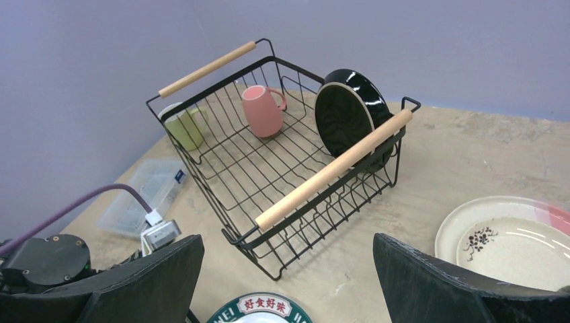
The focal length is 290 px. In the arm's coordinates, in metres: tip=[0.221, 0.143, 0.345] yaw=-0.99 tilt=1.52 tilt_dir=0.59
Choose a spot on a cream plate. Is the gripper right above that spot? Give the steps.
Cream plate: pixel (510, 239)
Where the gripper would land: below the picture
Gap right in the picture ≈ 0.243 m
Gap up in the picture ≈ 0.133 m
Picture right, in the arm's axes = (cos(yaw), sin(yaw)) = (cos(-0.99), sin(-0.99)) = (0.549, -0.836)
Picture up, in the arm's axes = (-sin(yaw), cos(yaw)) = (0.836, 0.549)
Move = gap right × picture right + gap up × picture up = 0.243 × (0.549, -0.836) + 0.133 × (0.836, 0.549) = (0.245, -0.130) m
New position = tip + move = (0.221, 0.143) + (0.245, -0.130) = (0.466, 0.013) m
Length of the move = √(0.245² + (-0.130)²) = 0.277 m
Lined up (within 0.02 m)? 0.277 ≥ 0.02, so no
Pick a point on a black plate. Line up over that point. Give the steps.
Black plate: pixel (346, 110)
Where the gripper would land: below the picture
Gap right in the picture ≈ 0.058 m
Gap up in the picture ≈ 0.348 m
Picture right, in the arm's axes = (cos(yaw), sin(yaw)) = (cos(-0.99), sin(-0.99)) = (0.549, -0.836)
Picture up, in the arm's axes = (-sin(yaw), cos(yaw)) = (0.836, 0.549)
Move = gap right × picture right + gap up × picture up = 0.058 × (0.549, -0.836) + 0.348 × (0.836, 0.549) = (0.323, 0.143) m
New position = tip + move = (0.221, 0.143) + (0.323, 0.143) = (0.544, 0.286) m
Length of the move = √(0.323² + 0.143²) = 0.353 m
Lined up before the move (within 0.02 m)? 0.353 ≥ 0.02, so no
